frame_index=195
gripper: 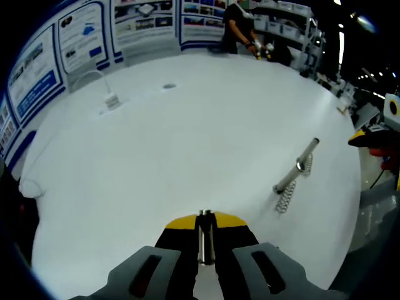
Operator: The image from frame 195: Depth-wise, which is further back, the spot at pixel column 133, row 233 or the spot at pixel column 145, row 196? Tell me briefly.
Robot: The spot at pixel column 145, row 196 is the farther one.
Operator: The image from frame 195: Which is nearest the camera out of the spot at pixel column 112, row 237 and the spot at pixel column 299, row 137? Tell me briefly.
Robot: The spot at pixel column 112, row 237, I think.
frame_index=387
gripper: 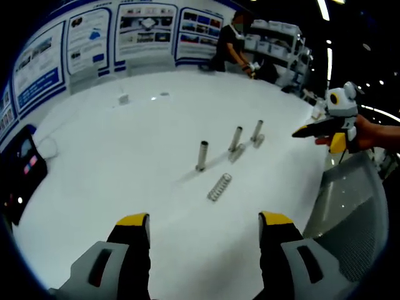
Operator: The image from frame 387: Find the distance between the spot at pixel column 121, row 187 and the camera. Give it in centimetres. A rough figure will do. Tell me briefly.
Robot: It's roughly 18 cm from the lens.
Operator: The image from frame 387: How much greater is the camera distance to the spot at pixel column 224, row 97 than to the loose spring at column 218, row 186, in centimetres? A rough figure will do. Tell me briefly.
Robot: Depth difference is 33 cm.
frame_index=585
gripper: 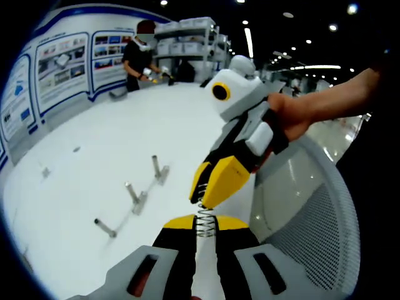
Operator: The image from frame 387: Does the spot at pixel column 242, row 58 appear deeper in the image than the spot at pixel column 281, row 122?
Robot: Yes
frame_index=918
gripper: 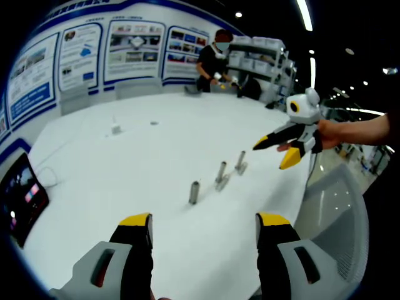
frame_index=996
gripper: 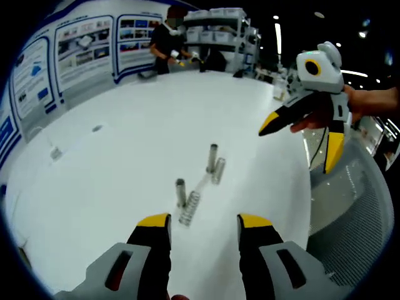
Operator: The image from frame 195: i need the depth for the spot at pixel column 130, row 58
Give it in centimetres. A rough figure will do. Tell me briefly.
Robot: It's roughly 61 cm from the lens.
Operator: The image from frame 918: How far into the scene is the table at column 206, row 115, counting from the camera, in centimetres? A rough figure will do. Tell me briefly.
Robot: It's roughly 70 cm from the lens.
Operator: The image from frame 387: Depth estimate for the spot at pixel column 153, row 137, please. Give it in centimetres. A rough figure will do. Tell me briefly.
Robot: It's roughly 28 cm from the lens.
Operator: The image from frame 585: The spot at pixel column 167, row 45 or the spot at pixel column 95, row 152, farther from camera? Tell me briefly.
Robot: The spot at pixel column 167, row 45, by depth.
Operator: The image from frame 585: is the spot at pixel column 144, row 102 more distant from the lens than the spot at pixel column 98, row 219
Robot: Yes
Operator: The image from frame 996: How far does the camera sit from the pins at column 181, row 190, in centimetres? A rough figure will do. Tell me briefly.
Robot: About 15 cm from the camera.
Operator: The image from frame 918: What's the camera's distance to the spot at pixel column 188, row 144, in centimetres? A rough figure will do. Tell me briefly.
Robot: That's 43 cm.
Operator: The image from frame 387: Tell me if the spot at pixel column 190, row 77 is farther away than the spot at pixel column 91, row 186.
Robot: Yes
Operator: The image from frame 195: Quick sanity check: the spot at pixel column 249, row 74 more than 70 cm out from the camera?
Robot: No
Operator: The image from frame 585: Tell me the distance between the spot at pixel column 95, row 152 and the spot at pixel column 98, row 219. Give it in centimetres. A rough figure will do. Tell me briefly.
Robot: It's about 30 cm.
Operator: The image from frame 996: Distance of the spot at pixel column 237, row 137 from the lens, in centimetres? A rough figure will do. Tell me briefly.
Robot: Estimated at 33 cm.
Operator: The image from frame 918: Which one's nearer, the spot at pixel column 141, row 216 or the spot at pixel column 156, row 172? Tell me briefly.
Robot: It's the spot at pixel column 141, row 216.
